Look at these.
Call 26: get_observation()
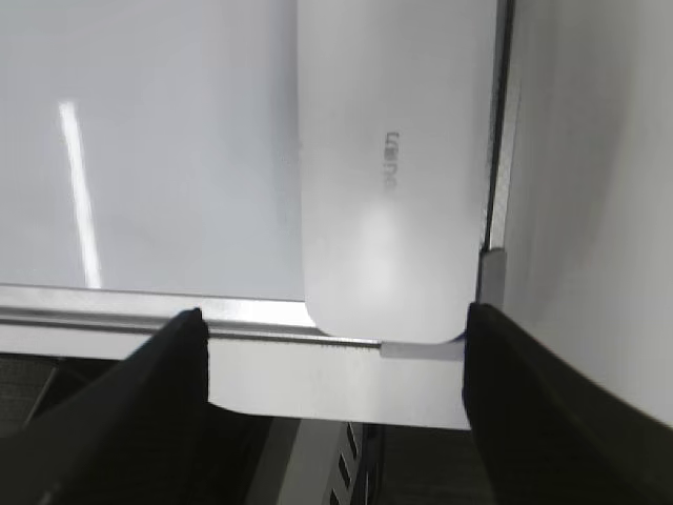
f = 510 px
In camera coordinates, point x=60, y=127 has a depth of 22.0 cm.
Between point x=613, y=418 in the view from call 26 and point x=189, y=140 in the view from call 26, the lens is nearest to point x=613, y=418 in the view from call 26.
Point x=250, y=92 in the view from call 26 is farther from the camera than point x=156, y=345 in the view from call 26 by 10.9 cm.
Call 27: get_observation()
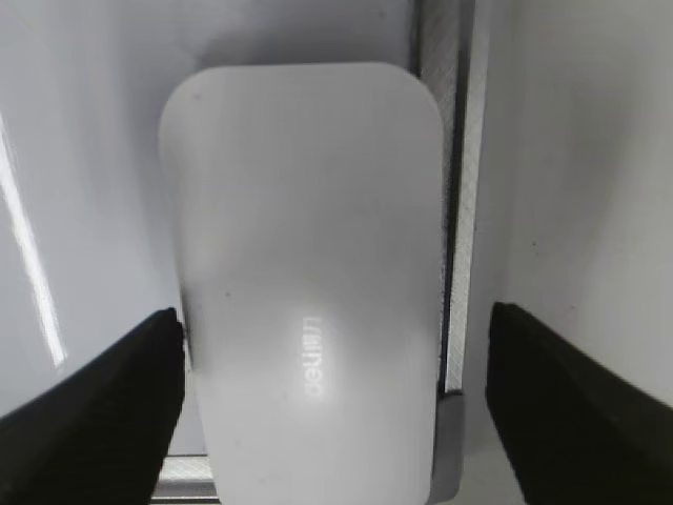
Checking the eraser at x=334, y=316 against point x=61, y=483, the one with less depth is point x=61, y=483.
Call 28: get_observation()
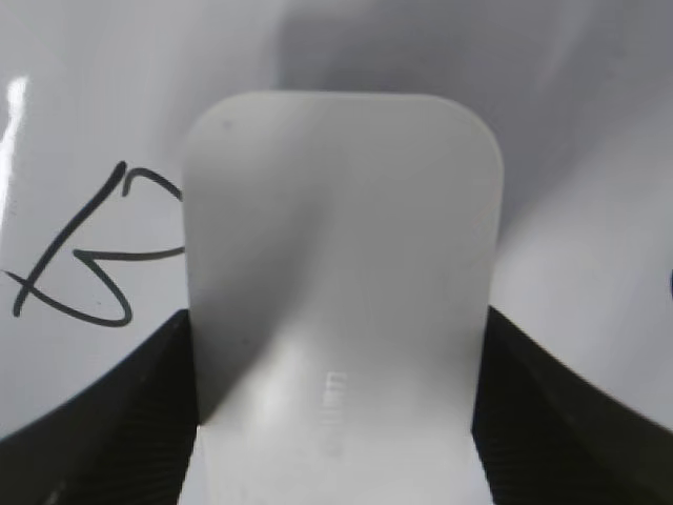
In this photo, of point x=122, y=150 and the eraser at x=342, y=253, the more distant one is point x=122, y=150.
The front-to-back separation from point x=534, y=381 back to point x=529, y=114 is 7.2 cm.
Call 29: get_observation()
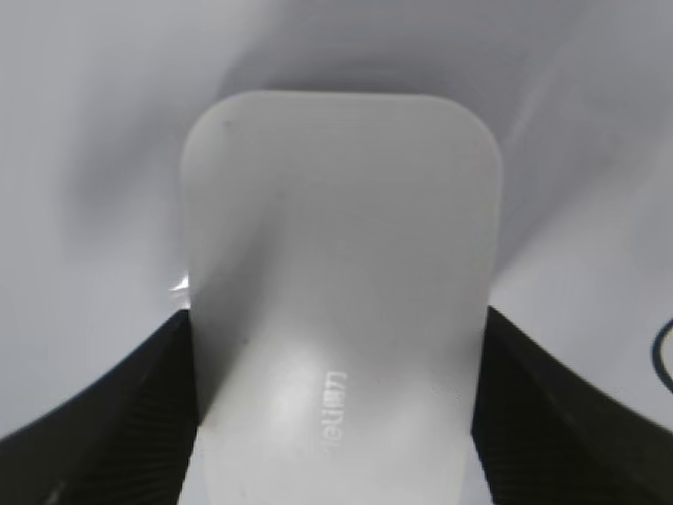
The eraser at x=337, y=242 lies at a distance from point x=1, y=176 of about 9.7 cm.
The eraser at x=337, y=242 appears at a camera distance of 10.1 cm.
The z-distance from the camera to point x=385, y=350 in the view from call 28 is 10.8 cm.
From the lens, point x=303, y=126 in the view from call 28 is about 9.7 cm away.
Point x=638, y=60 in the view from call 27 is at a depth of 14.9 cm.
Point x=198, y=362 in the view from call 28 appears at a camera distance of 10.8 cm.
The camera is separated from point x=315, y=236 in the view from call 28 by 10.2 cm.
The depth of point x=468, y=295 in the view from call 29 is 10.4 cm.
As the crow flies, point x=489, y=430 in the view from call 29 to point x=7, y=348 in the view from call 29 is 14.0 cm.
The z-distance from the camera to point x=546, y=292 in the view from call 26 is 22.2 cm.
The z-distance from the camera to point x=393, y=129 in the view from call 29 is 9.6 cm.
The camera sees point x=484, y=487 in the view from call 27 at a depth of 21.1 cm.
